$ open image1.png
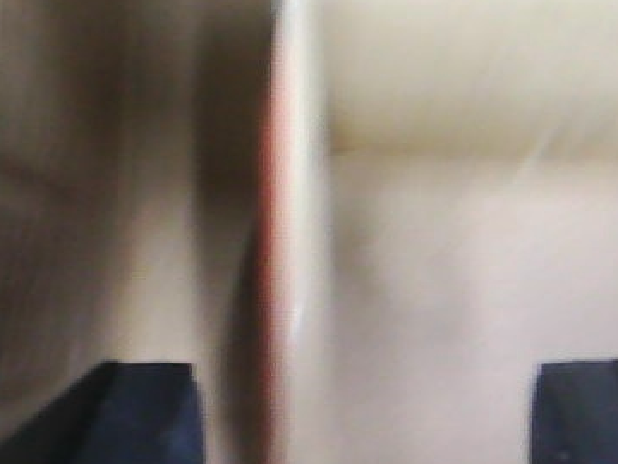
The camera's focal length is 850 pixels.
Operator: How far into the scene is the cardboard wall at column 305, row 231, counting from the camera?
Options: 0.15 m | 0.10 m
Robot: 0.15 m
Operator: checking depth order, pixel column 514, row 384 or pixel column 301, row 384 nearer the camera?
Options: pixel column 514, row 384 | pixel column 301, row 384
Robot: pixel column 301, row 384
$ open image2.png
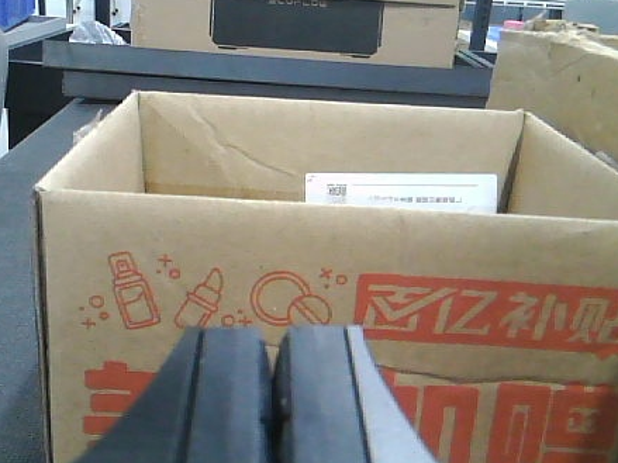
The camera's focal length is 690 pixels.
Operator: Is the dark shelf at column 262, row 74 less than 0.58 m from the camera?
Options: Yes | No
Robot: No
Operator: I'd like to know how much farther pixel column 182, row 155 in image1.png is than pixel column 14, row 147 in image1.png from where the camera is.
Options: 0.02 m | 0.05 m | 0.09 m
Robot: 0.09 m
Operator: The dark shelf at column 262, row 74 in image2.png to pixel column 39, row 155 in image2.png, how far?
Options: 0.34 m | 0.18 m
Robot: 0.34 m
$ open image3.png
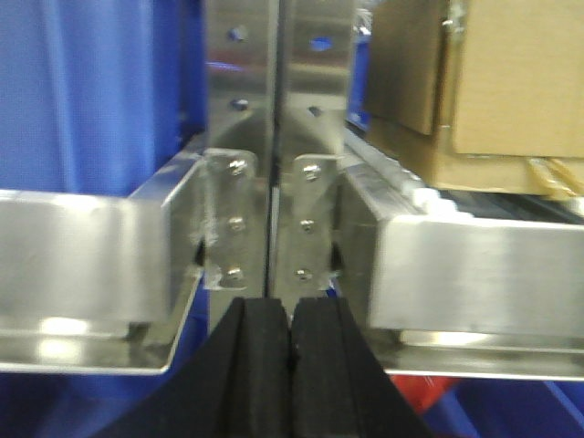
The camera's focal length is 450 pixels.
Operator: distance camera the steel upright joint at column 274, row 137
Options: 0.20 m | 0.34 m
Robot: 0.34 m
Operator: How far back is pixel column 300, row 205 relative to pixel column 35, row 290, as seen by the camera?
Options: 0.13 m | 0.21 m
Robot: 0.13 m
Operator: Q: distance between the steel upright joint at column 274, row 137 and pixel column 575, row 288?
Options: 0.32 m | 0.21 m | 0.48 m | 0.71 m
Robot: 0.21 m
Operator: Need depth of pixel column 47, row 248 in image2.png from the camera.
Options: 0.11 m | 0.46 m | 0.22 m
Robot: 0.22 m
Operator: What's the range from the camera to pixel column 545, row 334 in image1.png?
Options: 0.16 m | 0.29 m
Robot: 0.29 m
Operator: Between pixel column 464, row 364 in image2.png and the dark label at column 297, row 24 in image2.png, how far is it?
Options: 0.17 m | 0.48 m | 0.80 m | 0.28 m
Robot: 0.80 m
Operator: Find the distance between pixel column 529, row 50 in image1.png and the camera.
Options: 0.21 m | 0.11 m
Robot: 0.21 m
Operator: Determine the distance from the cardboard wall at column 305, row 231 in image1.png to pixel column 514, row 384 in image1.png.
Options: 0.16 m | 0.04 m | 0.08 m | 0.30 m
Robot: 0.16 m
